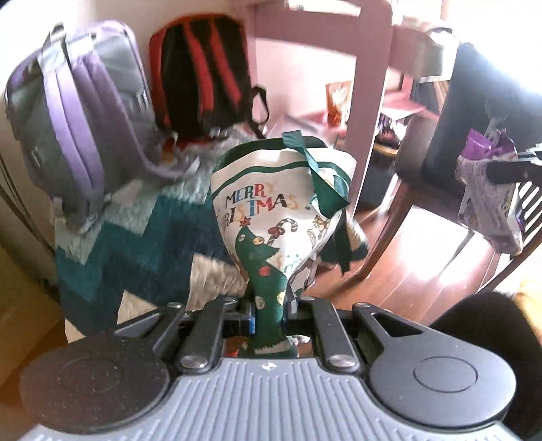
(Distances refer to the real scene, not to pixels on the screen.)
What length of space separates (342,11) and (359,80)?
155mm

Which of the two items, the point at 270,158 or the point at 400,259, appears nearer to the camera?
the point at 270,158

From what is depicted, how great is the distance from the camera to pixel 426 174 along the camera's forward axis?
467 millimetres

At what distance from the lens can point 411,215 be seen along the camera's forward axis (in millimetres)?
998

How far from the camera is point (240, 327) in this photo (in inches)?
3.53

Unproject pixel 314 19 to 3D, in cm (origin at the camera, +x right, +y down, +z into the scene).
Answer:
(9.8, -44.6, 41.0)

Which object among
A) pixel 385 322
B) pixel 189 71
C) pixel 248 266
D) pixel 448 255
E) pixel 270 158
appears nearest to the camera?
pixel 385 322

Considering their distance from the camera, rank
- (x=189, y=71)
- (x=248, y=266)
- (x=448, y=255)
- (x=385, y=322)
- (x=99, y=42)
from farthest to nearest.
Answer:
(x=448, y=255)
(x=189, y=71)
(x=99, y=42)
(x=248, y=266)
(x=385, y=322)

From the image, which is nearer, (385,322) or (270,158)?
(385,322)

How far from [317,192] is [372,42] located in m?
0.395

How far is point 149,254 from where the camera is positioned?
43.3 cm

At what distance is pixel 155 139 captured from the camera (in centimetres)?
54.5

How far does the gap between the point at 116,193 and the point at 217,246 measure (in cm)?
32.8

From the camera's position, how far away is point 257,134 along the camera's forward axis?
28.53 inches

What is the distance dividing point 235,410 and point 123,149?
49.5cm

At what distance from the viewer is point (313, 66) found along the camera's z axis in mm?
852

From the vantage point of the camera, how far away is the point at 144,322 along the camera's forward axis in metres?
0.073

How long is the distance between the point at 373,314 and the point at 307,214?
64mm

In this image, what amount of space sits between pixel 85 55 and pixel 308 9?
486 mm

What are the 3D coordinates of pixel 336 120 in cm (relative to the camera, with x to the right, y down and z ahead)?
(27.0, -41.8, 94.0)

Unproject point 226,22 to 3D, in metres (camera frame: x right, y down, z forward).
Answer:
(-0.118, -0.550, 0.523)

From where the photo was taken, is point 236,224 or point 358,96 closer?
point 236,224

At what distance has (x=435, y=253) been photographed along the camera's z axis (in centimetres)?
85.9
